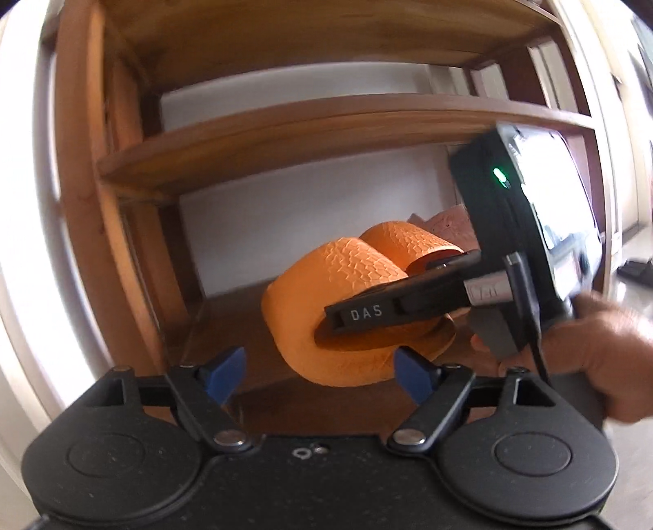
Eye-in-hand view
Camera-to-point (394, 312) range?
162 millimeters

Distance of point (485, 281) from camera < 180 millimeters?
yes

Is point (562, 295) nearer to the camera than point (234, 206), or the other way round?
point (562, 295)

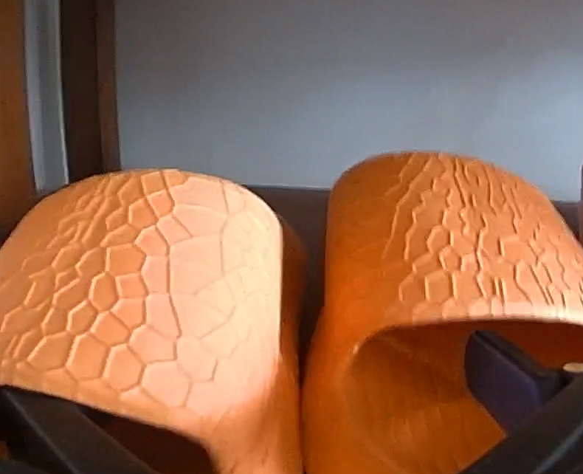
Camera-to-point (553, 176) range?
387 millimeters

Distance of point (222, 61) from camera < 820 millimeters?
yes

Is point (491, 472) nearer to the camera than point (325, 119), or the other way round?
point (491, 472)

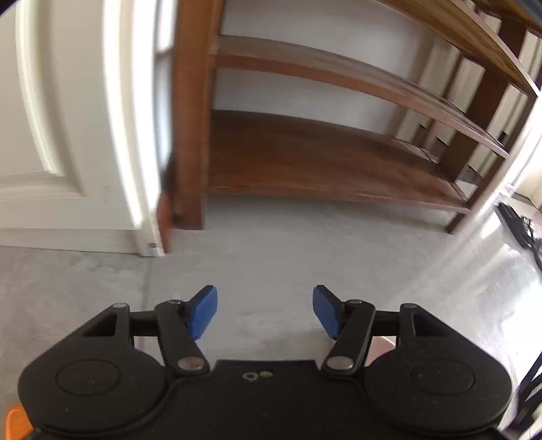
Camera-to-point (252, 340) range?
326 millimeters

Distance of point (74, 84) from camera < 70 millimeters?
no

Is point (155, 56) nearer to the camera than point (98, 101), or the other way round?
point (98, 101)

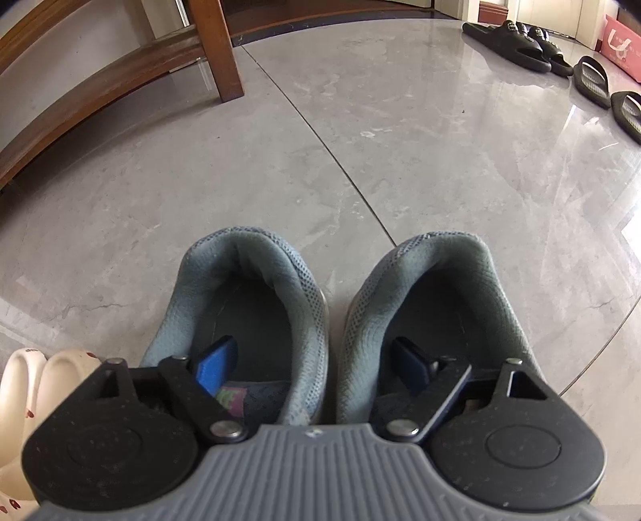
Camera-to-point (373, 465) range?
48 millimeters

Distance of point (117, 90) from camera < 210 millimeters?
no

Is point (539, 318) nearer to the camera than point (367, 158), or the other way round?
point (539, 318)

